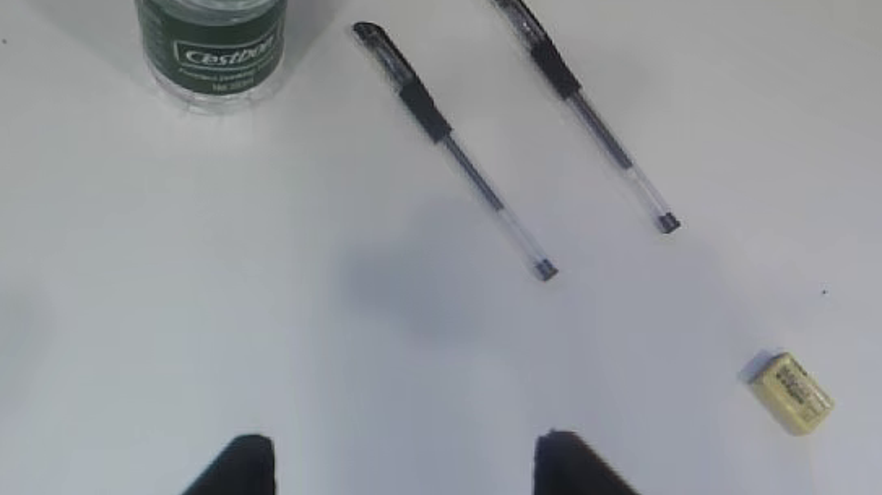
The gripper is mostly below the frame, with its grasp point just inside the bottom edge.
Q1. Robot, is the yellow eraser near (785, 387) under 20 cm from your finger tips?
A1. No.

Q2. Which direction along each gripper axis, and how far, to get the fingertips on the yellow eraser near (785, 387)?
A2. Right 17.7 cm, then down 10.5 cm, then forward 22.6 cm.

